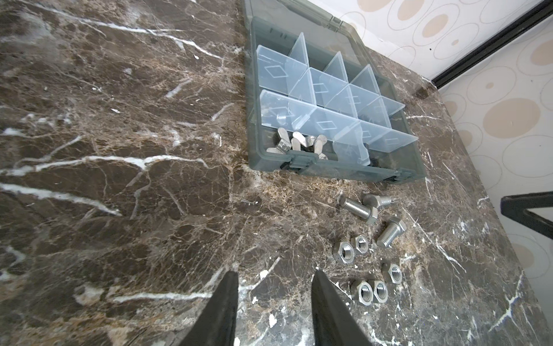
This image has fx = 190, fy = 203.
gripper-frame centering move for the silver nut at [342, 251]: Right: 8.9 cm / down: 11.3 cm
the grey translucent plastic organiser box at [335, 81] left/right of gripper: Right
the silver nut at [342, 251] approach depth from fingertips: 12.0 cm
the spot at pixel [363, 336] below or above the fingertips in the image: Below
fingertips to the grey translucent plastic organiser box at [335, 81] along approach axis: 24.9 cm
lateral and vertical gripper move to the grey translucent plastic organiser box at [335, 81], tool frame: Right: 9.0 cm / up: 7.1 cm
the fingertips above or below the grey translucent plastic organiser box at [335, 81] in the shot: Below
